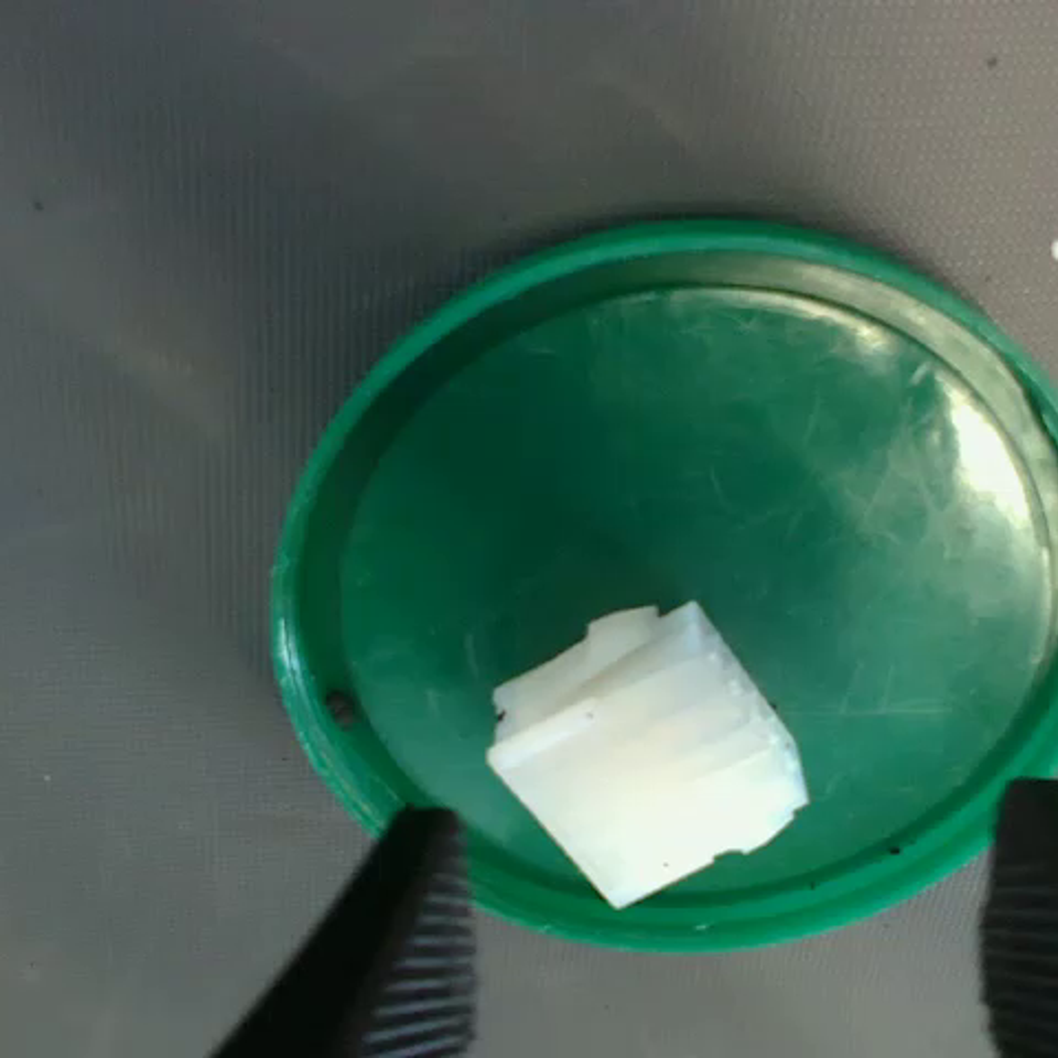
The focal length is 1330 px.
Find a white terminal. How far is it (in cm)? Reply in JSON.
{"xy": [644, 748], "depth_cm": 14.3}
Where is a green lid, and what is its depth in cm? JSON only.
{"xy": [752, 419], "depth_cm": 13.4}
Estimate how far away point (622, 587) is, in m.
0.142
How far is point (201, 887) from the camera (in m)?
0.161
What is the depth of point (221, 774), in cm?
15.3
